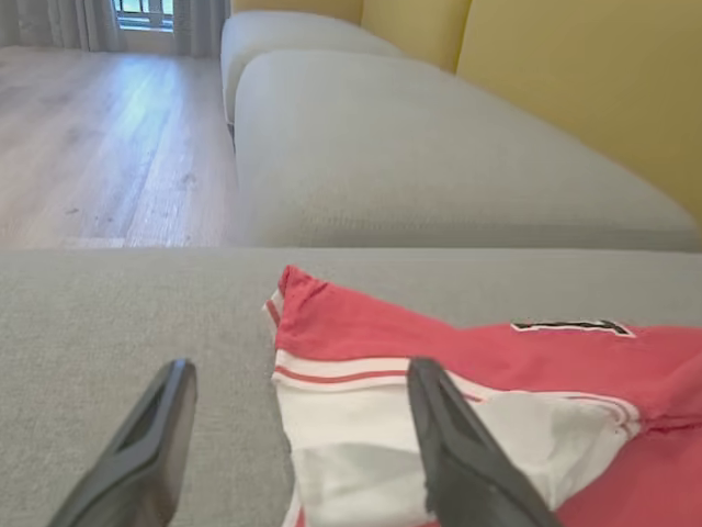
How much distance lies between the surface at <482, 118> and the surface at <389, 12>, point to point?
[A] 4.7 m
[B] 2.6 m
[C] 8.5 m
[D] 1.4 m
D
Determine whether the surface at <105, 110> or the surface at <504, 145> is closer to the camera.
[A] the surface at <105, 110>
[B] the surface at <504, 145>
B
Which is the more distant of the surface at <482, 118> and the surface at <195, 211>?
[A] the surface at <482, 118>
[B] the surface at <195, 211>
B
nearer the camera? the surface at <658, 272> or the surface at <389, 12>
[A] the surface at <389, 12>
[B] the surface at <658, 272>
B
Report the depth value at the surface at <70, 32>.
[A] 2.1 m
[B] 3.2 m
B
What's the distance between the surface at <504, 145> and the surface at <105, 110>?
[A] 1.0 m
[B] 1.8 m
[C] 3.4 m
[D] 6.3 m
B
